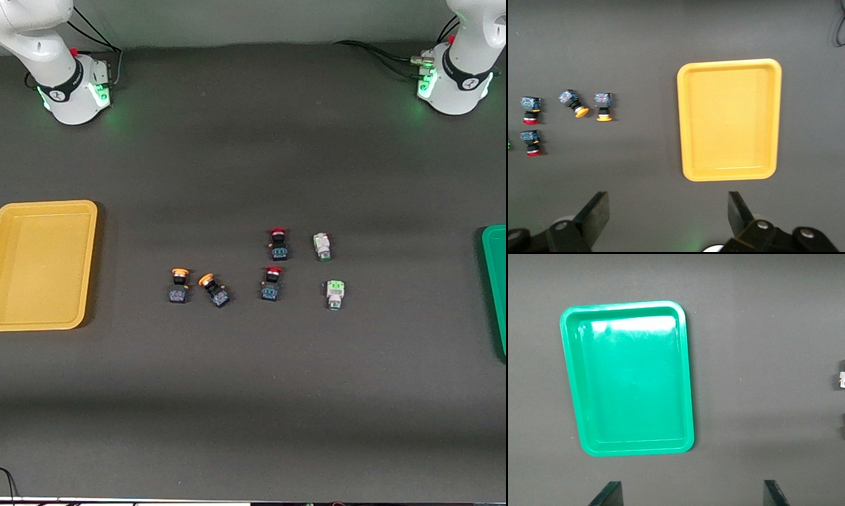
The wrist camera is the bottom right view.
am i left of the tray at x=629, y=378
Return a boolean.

false

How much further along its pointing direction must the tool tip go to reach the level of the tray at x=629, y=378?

roughly 39.2cm

